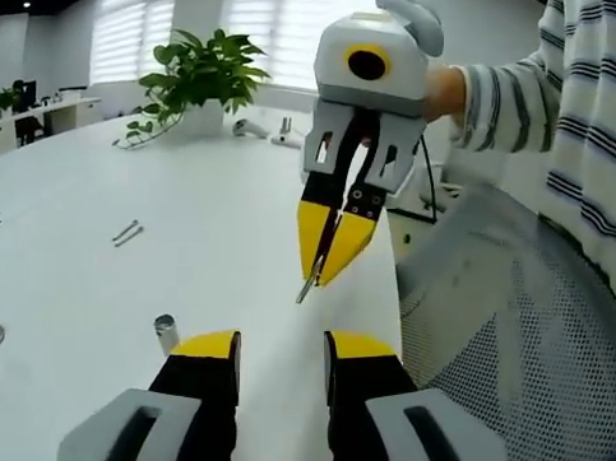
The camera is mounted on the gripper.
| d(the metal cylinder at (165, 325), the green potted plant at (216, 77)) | 28.9 in |
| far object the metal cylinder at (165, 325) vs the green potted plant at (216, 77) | The green potted plant |
